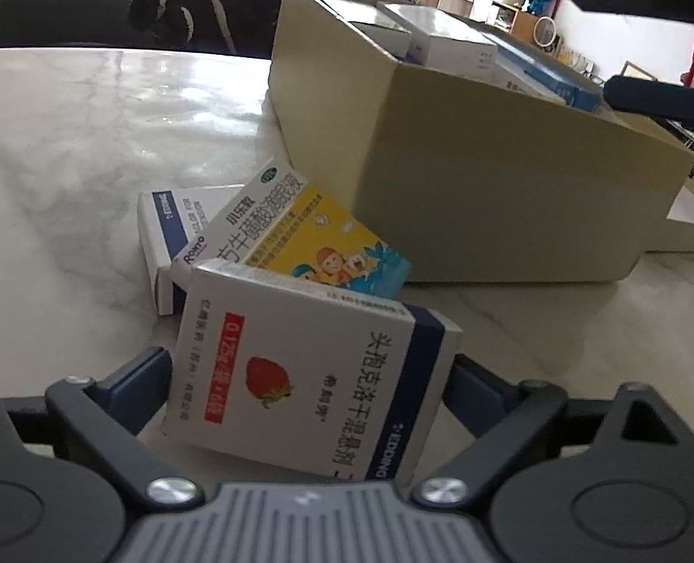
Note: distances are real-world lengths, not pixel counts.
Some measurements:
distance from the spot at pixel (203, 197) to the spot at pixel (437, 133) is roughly 12 centimetres
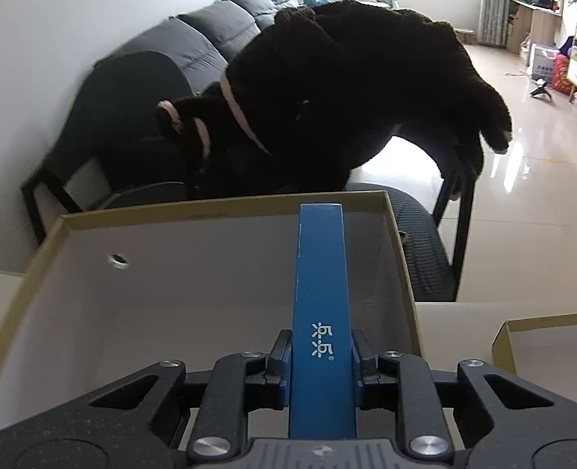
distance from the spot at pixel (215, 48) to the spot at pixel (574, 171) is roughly 203 centimetres
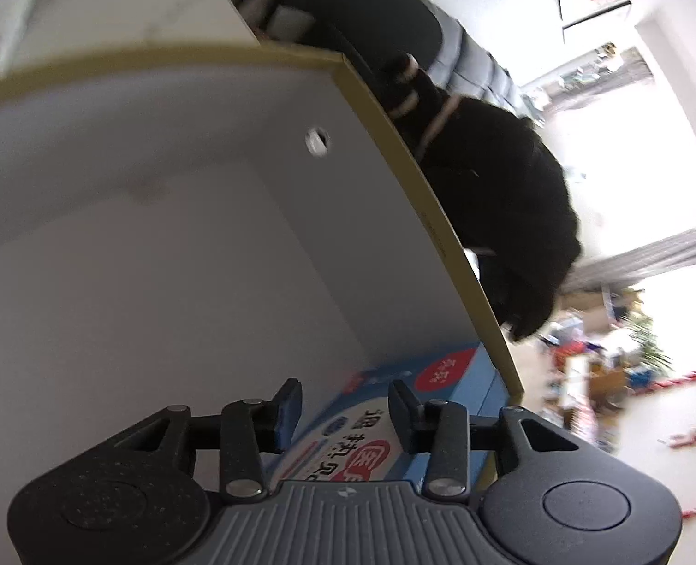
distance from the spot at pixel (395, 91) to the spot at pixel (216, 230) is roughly 60 centimetres
